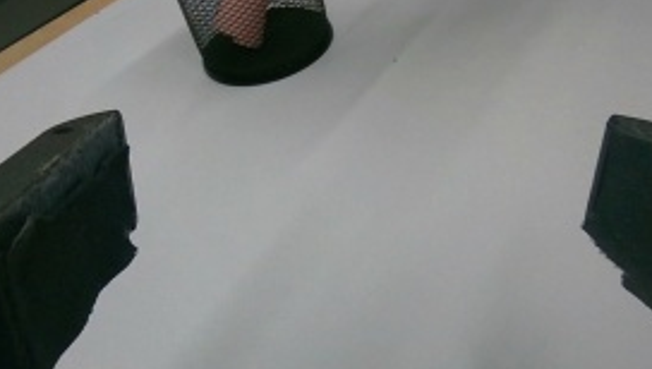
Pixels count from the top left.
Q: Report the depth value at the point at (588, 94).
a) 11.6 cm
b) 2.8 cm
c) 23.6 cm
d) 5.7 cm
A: c
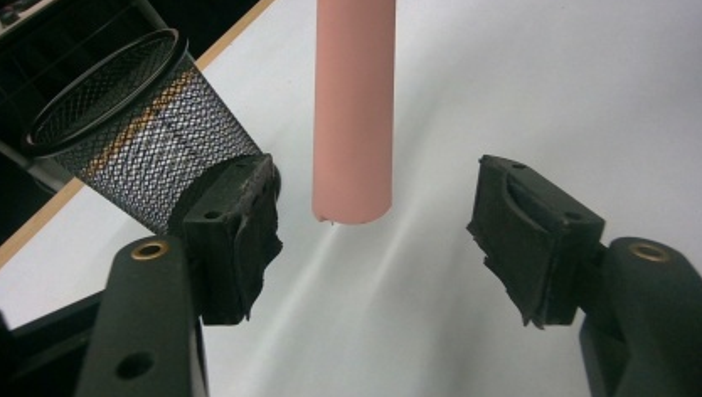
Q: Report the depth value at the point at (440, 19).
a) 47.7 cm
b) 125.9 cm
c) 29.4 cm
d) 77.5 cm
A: c
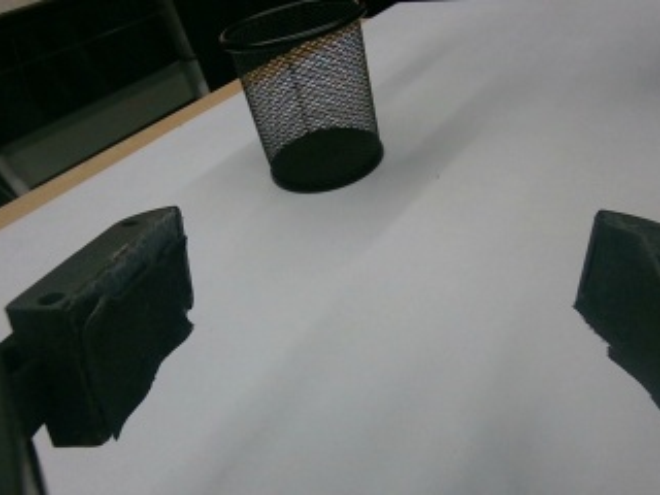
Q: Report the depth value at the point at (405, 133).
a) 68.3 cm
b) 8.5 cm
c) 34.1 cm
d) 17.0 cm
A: c
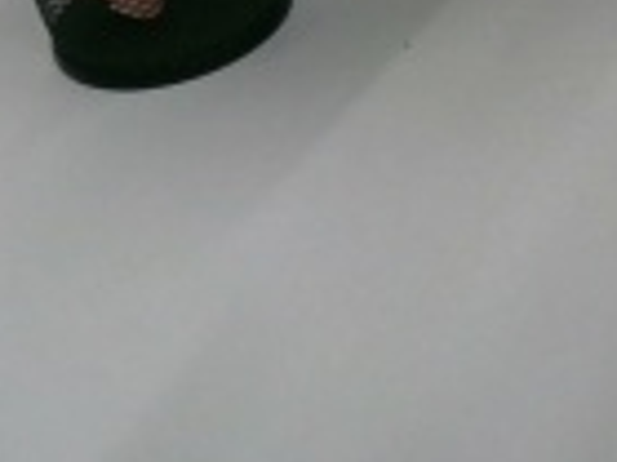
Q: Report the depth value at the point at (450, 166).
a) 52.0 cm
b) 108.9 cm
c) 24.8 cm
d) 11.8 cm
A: c
